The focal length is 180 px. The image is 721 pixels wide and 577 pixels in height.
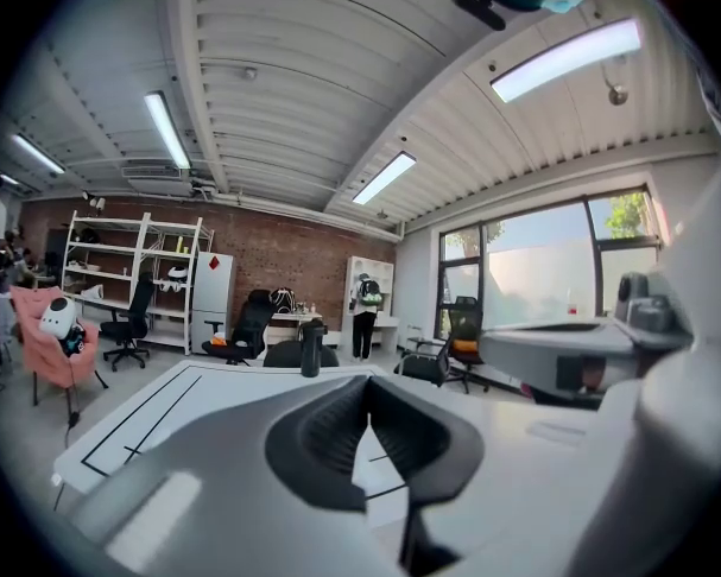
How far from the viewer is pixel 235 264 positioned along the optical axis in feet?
8.385

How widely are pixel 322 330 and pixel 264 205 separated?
301.7 centimetres

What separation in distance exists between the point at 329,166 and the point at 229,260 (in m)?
1.949

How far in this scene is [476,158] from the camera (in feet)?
5.373

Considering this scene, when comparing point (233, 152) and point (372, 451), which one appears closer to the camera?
point (372, 451)

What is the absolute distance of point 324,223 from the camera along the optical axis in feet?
11.310

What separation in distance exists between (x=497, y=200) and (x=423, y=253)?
1671 mm

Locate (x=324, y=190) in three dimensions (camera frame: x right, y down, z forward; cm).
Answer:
(-63.5, -172.6, 289.5)

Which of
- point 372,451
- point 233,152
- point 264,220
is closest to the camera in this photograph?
point 372,451

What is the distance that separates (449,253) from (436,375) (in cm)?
258.7

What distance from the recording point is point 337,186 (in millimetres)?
2554

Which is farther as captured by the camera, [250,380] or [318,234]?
[318,234]

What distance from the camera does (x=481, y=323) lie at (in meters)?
2.210

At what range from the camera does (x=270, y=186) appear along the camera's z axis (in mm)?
2765

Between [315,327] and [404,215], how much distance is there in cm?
351.2

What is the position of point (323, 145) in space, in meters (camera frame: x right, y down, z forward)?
(-0.461, -1.750, 1.824)

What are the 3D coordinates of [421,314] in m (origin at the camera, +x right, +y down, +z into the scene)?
(1.157, 0.492, 3.301)

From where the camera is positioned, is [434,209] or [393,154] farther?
[434,209]

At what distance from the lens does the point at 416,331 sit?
3.266 metres

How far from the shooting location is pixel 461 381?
6.950 ft

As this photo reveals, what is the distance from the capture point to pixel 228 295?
2284 mm

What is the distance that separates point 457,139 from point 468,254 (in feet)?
6.492

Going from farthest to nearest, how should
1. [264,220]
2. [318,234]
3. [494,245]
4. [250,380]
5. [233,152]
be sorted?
[318,234]
[264,220]
[494,245]
[233,152]
[250,380]
